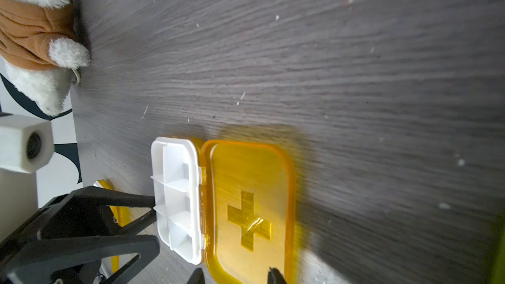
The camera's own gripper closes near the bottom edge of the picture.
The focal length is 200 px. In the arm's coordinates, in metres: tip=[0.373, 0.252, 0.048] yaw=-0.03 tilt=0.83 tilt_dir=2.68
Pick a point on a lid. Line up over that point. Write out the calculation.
Lid: pixel (244, 174)
Going straight down, the gripper lands at: (276, 252)
Offset right in the picture ≈ -0.022 m
Offset up in the picture ≈ 0.039 m
Picture right, in the arm's axes = (cos(yaw), sin(yaw)) = (cos(-0.03), sin(-0.03)) = (1.000, -0.030)
Picture up, in the arm's axes = (-sin(yaw), cos(yaw)) = (0.030, 1.000)
Move = offset right * picture right + offset up * picture up = -0.022 * (1.000, -0.030) + 0.039 * (0.030, 1.000) = (-0.021, 0.040) m
Goal = tip + move = (0.373, 0.252) + (-0.021, 0.040) = (0.352, 0.292) m
Length of the move = sqrt((-0.021)^2 + 0.040^2) = 0.045 m
Lined up before the move (within 0.02 m)? 0.045 >= 0.02, so no
